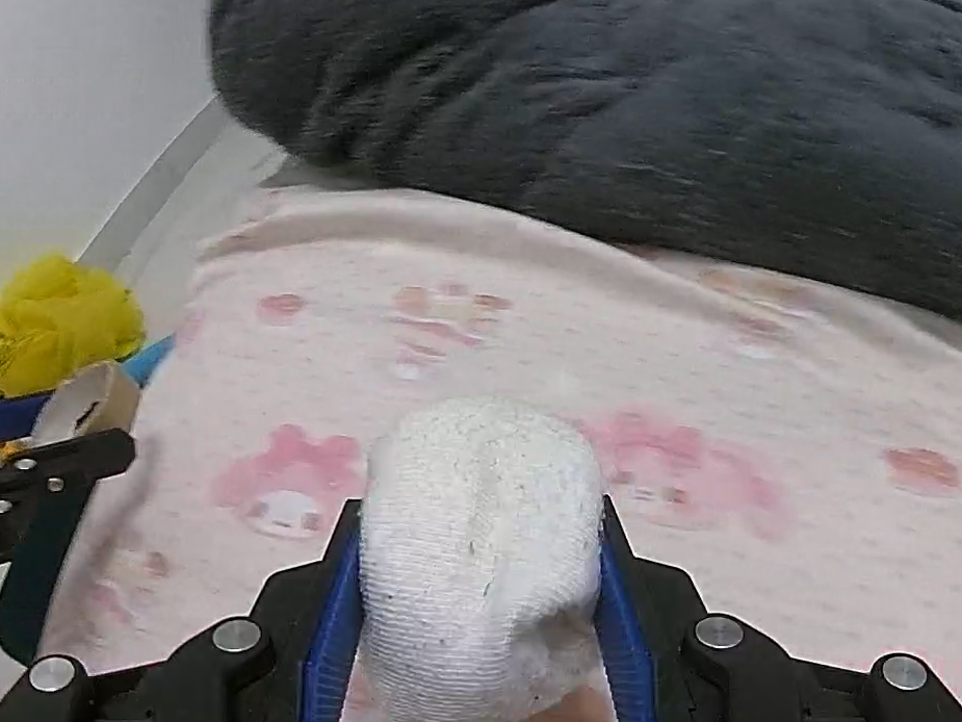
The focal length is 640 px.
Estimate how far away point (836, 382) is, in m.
0.215
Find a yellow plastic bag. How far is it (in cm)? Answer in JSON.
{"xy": [59, 318], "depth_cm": 95.2}
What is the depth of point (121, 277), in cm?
128.8
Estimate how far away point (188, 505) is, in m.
0.228
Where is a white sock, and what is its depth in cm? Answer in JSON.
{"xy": [481, 507], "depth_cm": 10.8}
